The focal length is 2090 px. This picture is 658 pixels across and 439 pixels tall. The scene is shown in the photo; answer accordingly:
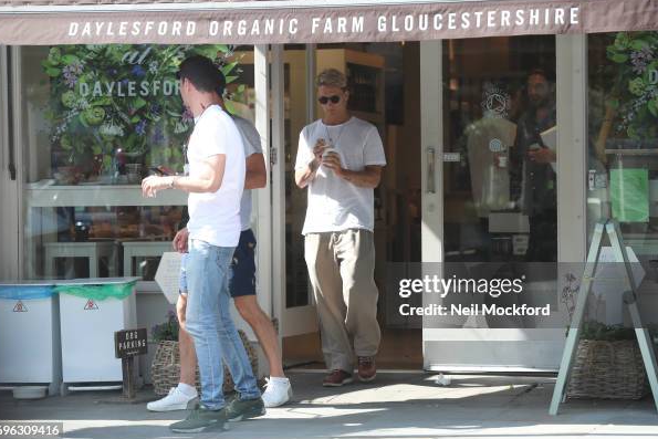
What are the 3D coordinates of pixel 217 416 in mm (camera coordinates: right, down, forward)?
(-560, 988, 10486)

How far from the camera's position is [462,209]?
518 inches

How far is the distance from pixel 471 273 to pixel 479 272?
0.05 metres

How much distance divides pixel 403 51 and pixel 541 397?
7.27 metres

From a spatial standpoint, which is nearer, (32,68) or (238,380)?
(238,380)

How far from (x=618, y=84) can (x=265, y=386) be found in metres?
2.75

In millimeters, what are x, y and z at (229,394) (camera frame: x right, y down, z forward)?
(-581, 1020, 12198)

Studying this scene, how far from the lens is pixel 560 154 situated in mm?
12609

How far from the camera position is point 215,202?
10283 mm

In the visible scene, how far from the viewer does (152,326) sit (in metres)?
13.1

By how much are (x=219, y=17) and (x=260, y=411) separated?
82.1 inches

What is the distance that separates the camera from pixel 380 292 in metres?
17.4

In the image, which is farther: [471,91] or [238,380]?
[471,91]

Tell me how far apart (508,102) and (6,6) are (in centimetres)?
364

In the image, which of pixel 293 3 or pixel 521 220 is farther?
pixel 521 220

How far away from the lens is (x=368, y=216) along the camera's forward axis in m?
12.5

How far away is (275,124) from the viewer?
12960 millimetres

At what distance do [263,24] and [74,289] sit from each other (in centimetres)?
291

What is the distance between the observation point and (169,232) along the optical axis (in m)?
13.3

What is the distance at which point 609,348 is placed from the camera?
1139 centimetres

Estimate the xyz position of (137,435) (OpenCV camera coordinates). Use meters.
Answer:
(-0.96, 1.09, 10.52)
